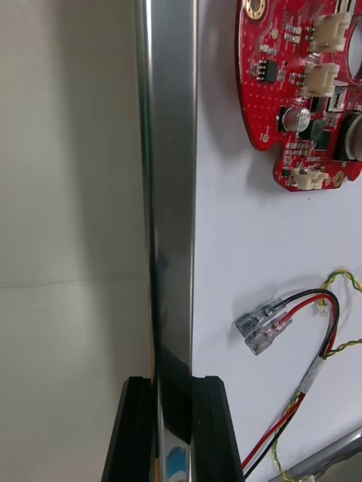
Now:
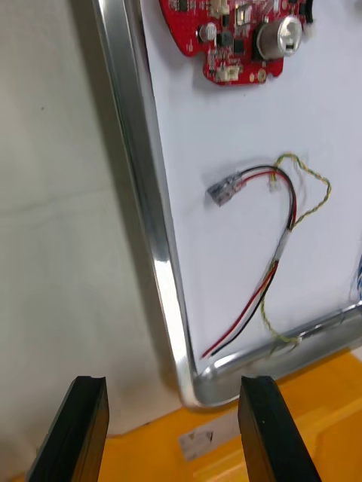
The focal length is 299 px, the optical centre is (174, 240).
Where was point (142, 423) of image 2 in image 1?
out of view
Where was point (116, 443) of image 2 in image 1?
out of view
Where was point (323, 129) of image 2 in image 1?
out of view
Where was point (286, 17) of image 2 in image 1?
out of view
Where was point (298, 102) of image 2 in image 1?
out of view
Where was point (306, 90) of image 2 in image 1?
out of view
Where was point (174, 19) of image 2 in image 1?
moved
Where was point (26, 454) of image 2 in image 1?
out of view
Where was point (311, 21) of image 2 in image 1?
out of view
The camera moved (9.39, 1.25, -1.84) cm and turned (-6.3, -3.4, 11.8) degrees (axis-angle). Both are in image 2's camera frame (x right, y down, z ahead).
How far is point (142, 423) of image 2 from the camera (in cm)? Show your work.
Same point in image 1: out of view, so can't triangulate
Depth ≈ 26.1 cm
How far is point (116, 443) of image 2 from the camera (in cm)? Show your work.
Same point in image 1: out of view, so can't triangulate
Depth ≈ 25.0 cm
